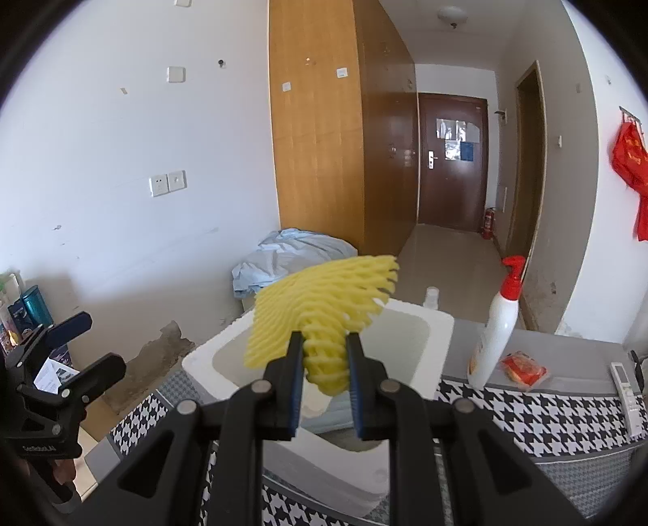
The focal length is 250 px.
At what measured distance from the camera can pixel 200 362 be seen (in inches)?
6.73

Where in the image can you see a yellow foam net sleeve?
(319, 307)

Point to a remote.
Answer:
(625, 384)

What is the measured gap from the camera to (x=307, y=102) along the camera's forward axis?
1166 mm

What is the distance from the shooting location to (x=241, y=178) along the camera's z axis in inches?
49.06

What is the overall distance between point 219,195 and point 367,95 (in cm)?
97.3

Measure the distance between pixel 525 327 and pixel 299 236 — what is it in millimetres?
1740

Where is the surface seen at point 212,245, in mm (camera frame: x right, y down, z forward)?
(-569, -154, 1169)

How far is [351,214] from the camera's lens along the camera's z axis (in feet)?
4.53

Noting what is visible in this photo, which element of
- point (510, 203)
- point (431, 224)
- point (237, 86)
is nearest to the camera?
point (237, 86)

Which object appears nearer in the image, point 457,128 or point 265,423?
point 265,423

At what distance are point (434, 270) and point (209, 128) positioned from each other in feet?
7.07

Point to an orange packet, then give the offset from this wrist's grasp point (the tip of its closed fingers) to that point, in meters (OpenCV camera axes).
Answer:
[524,366], offset (0.320, 0.109, 0.152)

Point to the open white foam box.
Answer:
[439,323]

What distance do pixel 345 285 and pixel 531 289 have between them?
2050 mm

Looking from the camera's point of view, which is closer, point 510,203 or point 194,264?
point 194,264

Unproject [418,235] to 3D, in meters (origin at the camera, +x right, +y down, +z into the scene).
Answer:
(1.252, -0.536, 3.110)

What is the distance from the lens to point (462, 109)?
250.1cm

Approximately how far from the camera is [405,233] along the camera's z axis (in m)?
2.76

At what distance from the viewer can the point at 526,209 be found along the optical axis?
1855mm

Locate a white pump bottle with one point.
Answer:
(496, 331)

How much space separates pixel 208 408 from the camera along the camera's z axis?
7.0 cm
